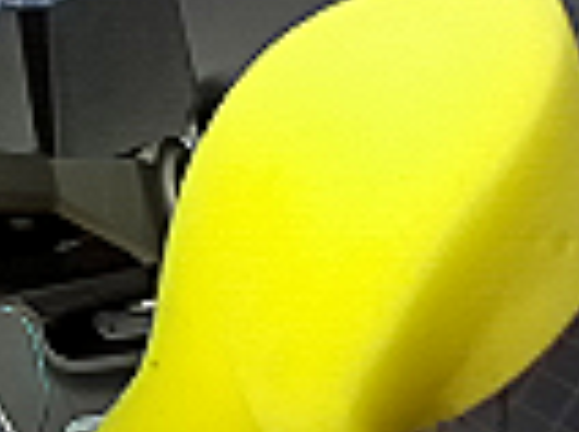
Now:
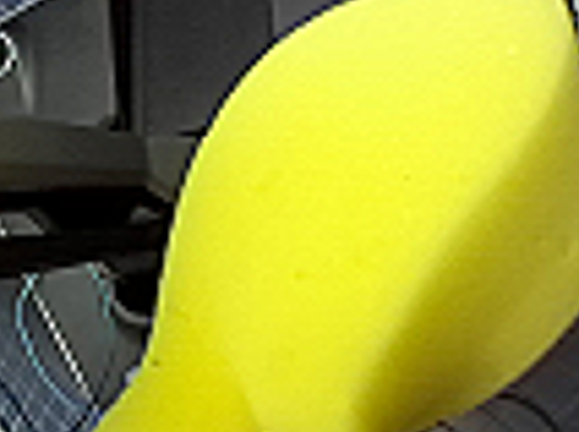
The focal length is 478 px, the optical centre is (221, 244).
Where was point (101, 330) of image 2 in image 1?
[34, 382]
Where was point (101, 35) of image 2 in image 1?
[15, 71]
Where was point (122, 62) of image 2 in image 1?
[40, 98]
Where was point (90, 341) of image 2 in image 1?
[21, 395]
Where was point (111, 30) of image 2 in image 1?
[26, 65]
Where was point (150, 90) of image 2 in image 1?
[71, 124]
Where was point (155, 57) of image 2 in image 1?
[74, 91]
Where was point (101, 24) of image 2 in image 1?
[14, 60]
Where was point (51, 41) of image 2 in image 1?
out of view
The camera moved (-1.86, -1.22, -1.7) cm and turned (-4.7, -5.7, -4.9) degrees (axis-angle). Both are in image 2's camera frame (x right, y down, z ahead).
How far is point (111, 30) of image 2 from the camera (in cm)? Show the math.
In image 1: (26, 65)
Lens distortion: small
Without the rotation = (26, 65) rotated by (4.7, 5.7, 4.9) degrees = (91, 11)
Disparity in x = 91 - 111 = -20 px
Pixels from centre = 91 - 221 = -130 px
Depth = (focal length * move right - pixels from centre * move ahead) / disparity = (478 * (-1.86) - (-130) * (-1.7)) / (-20) = (-889.08 - 221) / (-20) = -1110.08 / (-20) = 55.5 cm
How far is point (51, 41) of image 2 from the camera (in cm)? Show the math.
In image 1: out of view, so can't triangulate
Depth by eye ≈ 58.9 cm
